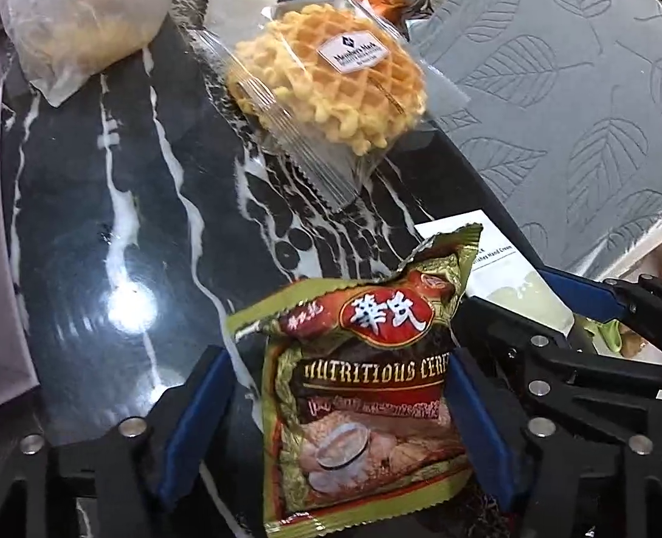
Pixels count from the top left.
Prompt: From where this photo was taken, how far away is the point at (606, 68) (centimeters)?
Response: about 29.5 centimeters

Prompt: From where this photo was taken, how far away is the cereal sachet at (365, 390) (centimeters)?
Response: about 10.1 centimeters

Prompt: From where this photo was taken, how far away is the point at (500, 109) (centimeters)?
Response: about 39.0 centimeters

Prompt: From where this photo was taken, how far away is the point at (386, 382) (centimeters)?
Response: about 10.0 centimeters

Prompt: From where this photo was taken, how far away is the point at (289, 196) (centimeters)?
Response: about 17.3 centimeters

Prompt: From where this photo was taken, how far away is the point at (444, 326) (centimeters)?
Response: about 10.5 centimeters

